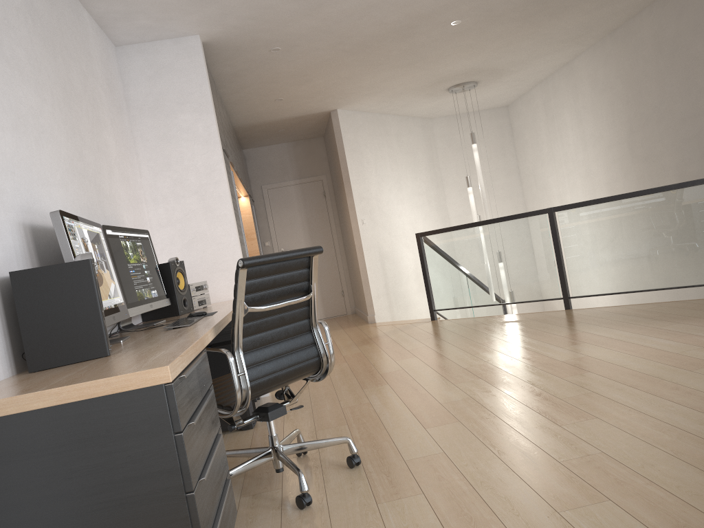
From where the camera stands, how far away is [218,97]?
5335 mm

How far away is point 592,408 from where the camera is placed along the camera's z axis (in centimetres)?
290

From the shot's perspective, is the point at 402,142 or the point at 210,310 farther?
the point at 402,142

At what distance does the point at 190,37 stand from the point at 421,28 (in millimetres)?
1958

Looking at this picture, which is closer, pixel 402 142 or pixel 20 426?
pixel 20 426

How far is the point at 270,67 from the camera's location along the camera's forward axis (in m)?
5.50

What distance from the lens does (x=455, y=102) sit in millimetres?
8467

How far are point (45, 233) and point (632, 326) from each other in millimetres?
3985

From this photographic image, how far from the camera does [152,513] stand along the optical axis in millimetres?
1500

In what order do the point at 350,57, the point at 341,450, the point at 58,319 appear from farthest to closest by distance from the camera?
the point at 350,57, the point at 341,450, the point at 58,319

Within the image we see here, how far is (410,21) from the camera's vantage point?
16.4 ft

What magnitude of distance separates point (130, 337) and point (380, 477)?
1.23 meters

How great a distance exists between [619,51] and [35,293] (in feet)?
20.5

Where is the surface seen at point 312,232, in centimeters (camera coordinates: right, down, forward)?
(-59, -47, 912)

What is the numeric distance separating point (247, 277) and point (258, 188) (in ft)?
22.5

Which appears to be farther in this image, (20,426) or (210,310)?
(210,310)

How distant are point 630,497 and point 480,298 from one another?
4.57 m

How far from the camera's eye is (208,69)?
190 inches

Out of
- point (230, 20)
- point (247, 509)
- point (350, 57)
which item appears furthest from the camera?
point (350, 57)

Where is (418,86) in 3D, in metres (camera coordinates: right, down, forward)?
(0.78, -2.09, 7.20)

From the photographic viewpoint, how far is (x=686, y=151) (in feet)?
18.4

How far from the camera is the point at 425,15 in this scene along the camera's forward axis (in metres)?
4.91

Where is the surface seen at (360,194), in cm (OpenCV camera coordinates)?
(11, -88, 770)
